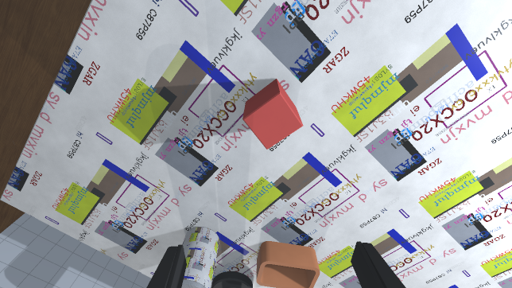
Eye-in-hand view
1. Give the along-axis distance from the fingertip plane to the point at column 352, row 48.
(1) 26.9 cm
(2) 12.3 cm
1
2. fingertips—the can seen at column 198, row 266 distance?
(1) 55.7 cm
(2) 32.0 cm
2
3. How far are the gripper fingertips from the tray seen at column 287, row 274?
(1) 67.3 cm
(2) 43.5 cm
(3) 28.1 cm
2
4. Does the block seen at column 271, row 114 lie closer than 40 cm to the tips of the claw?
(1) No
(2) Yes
2
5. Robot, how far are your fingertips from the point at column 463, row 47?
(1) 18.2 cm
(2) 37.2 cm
2
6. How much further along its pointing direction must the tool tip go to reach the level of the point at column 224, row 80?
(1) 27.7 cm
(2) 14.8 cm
1
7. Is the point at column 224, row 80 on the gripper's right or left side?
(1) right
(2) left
2
